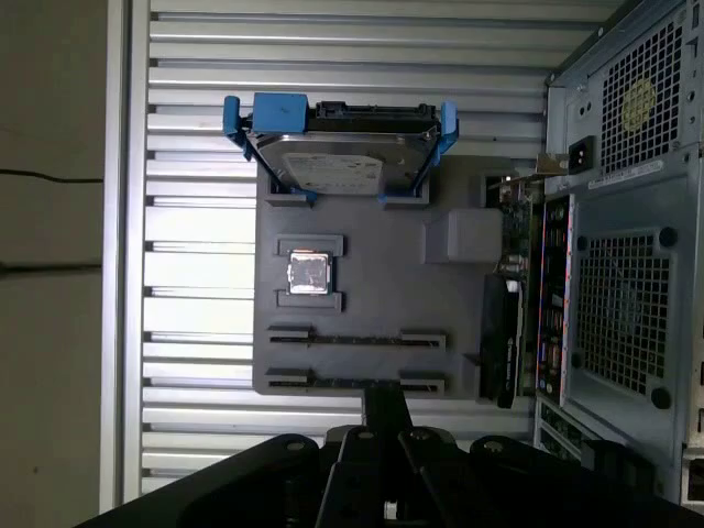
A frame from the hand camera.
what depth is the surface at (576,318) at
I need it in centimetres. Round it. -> 31 centimetres.
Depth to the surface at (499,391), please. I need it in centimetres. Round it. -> 30 centimetres.
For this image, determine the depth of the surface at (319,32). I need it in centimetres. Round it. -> 37 centimetres.
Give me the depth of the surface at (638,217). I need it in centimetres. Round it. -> 24 centimetres.
